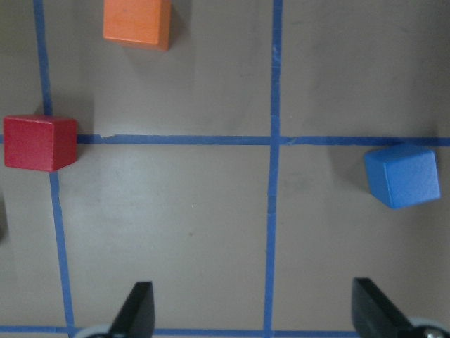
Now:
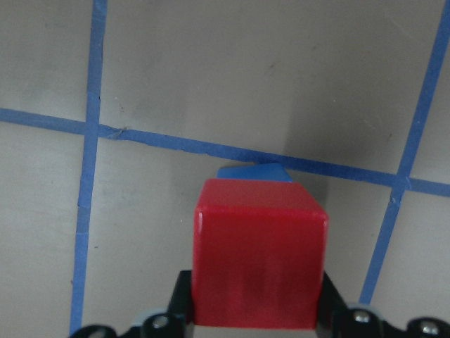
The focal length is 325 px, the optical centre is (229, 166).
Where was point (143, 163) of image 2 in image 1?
[311, 158]
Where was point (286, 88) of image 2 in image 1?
[406, 91]
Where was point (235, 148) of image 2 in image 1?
[374, 138]
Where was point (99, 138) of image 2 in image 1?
[280, 145]
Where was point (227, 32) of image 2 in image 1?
[362, 61]
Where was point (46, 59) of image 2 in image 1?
[242, 98]
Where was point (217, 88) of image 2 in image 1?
[359, 99]
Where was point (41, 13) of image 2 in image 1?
[237, 68]
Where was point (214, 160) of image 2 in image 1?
[360, 148]
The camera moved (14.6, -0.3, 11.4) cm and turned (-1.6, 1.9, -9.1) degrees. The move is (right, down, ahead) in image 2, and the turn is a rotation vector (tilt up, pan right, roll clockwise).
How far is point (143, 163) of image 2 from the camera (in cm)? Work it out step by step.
Match in image 1: (311, 158)
Lens distortion: small
With the camera's turn undone = (311, 158) rotated by (1.6, -1.9, 9.1) degrees = (301, 161)
Shift in x = 301 - 143 = 158 px
Pixels from centre = 301 - 229 = 72 px
Depth = (focal length · move right - pixels from centre · move ahead) / shift = (325 · 14.6 - 72 · 11.4) / 158 = (4745 - 820.8) / 158 = 3924.2 / 158 = 24.8 cm
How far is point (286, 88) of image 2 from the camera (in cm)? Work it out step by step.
Match in image 1: (406, 91)
Lens distortion: small
With the camera's turn undone = (406, 91) rotated by (1.6, -1.9, 9.1) degrees = (403, 111)
Shift in x = 403 - 286 = 117 px
Pixels from centre = 403 - 229 = 174 px
Depth = (focal length · move right - pixels from centre · move ahead) / shift = (325 · 14.6 - 174 · 11.4) / 117 = (4745 - 1983.6) / 117 = 2761.4 / 117 = 23.6 cm
